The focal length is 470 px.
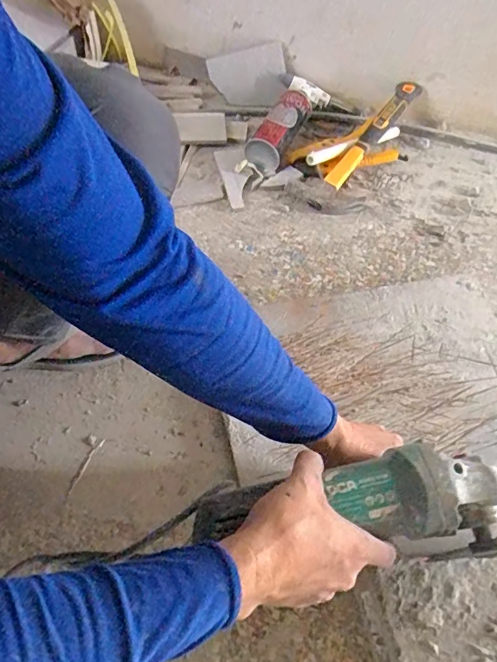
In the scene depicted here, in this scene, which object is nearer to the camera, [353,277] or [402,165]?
[353,277]

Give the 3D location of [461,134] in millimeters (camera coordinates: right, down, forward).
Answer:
(422, -389, 923)

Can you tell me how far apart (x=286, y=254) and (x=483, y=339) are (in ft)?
1.043

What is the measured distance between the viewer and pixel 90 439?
58.7 cm

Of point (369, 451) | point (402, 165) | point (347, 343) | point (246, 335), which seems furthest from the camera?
point (402, 165)

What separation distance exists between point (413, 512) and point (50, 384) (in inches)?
18.76

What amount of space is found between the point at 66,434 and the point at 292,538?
378 millimetres

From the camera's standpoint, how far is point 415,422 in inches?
23.38

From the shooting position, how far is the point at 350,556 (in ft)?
1.096

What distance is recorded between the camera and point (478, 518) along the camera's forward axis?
0.371 metres

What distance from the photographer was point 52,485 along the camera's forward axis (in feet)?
1.827

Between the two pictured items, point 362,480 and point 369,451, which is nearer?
point 362,480

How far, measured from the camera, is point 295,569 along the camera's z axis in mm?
315

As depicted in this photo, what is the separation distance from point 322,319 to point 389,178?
0.361 meters

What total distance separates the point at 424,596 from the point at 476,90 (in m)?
0.857

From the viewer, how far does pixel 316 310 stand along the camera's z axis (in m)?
0.673

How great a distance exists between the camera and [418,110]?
3.163ft

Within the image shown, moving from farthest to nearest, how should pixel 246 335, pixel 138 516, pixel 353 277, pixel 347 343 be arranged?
pixel 353 277 → pixel 347 343 → pixel 138 516 → pixel 246 335

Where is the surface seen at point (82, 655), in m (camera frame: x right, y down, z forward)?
(-0.088, 0.173, 0.248)

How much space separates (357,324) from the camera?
66.0 cm

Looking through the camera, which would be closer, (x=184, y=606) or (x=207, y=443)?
(x=184, y=606)

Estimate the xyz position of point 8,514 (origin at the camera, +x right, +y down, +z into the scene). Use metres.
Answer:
(-0.278, 0.213, 0.539)

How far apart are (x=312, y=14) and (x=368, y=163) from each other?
1.024ft
